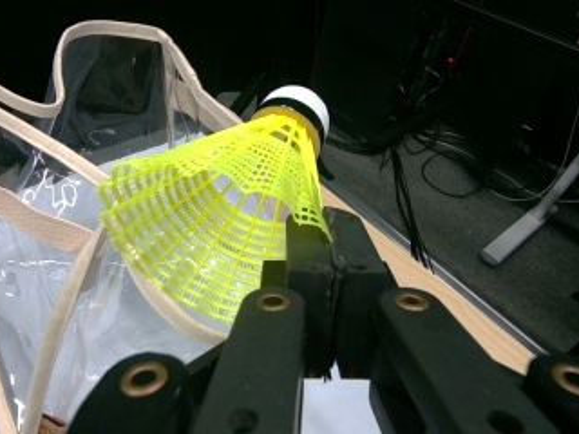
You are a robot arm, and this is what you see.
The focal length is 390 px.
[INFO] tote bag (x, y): (x=20, y=216)
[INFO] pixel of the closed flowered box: no closed flowered box visible
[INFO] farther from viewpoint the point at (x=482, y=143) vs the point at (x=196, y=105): the point at (x=482, y=143)
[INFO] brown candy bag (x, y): not in the image
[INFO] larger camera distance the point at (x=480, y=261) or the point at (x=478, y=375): the point at (x=480, y=261)
